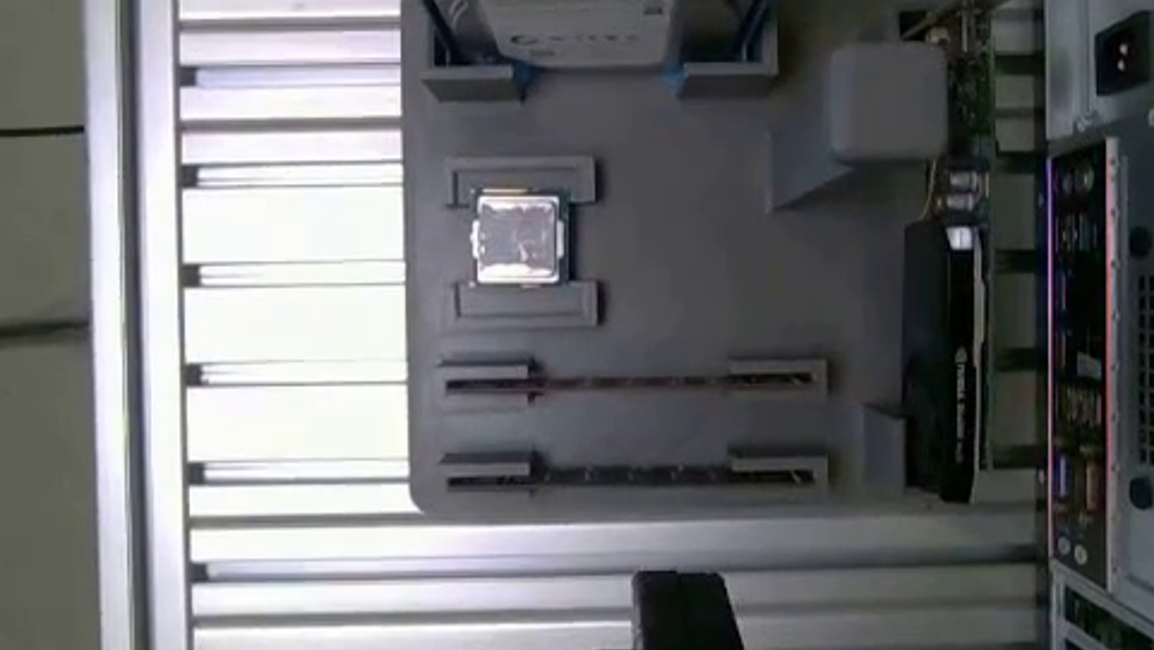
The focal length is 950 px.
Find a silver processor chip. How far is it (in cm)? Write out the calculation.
Pixel: (519, 226)
Opposite edges: (473, 238), (565, 238)
Apparent size = 565 - 473 = 92 px
Physical size ~ 3.4 cm
Distance = focal length * physical size / apparent size = 950 * 3.4 / 92 = 35.1 cm
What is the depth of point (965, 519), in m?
0.378
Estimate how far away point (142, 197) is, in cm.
37.4
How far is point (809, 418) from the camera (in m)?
0.369
